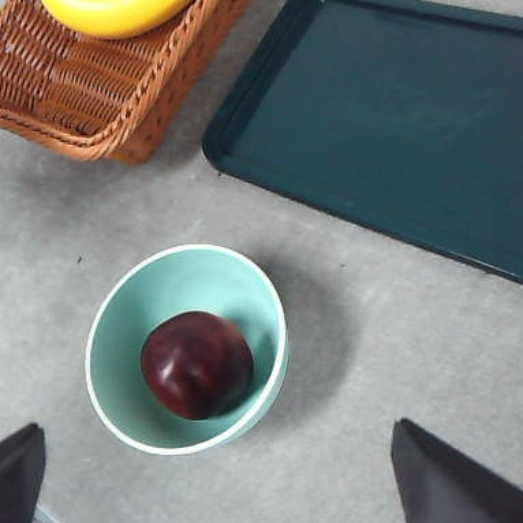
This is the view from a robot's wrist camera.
Q: Starting from the middle of the photo, should the arm slide right or left to avoid the dark tray at pixel x=475, y=137?
A: Left.
Q: After a quarter turn to the right, which edge would the basket at pixel x=88, y=97 be closer to, the bottom or top?
A: Top.
Q: Stitching this image onto the left end of a panorama, would the dark tray at pixel x=475, y=137 sit nearer the stitch line than the far edge?
A: Yes.
